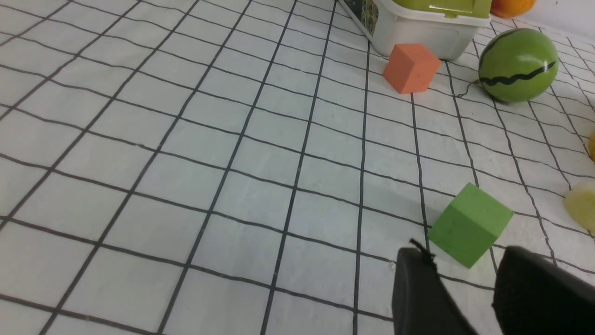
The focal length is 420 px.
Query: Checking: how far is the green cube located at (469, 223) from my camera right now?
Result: Around 26.9 cm
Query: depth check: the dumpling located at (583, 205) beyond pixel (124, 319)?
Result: Yes
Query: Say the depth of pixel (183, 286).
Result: Around 22.3 cm
